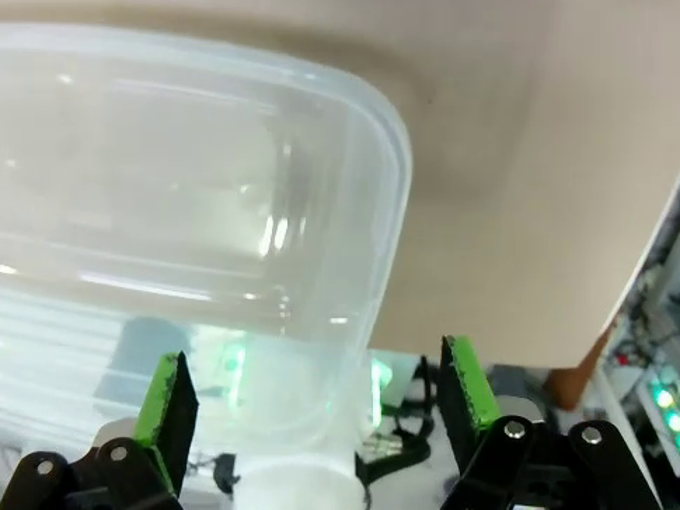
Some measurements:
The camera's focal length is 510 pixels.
camera to point (626, 51) distance pls
around 25.0 cm
What's the camera's distance to point (603, 177)?
around 29.4 cm
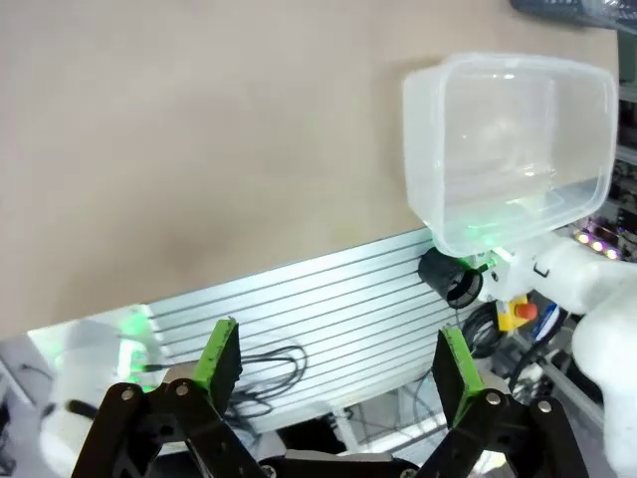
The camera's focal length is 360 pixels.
camera to point (50, 415) distance pls
around 36.5 cm
What's the camera's distance to point (105, 54)?
around 27.4 cm
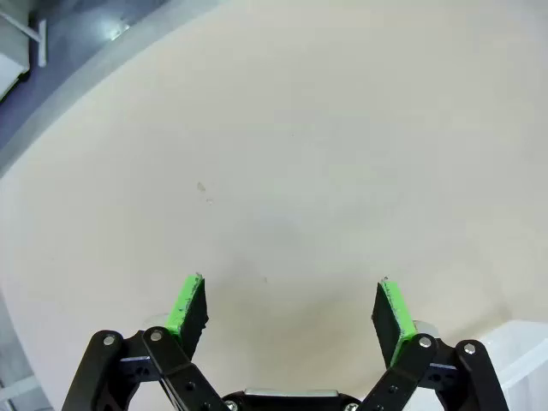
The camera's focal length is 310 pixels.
camera to point (159, 128) distance pls
around 25.9 cm
What's the camera's distance to point (431, 167)?
around 23.6 cm
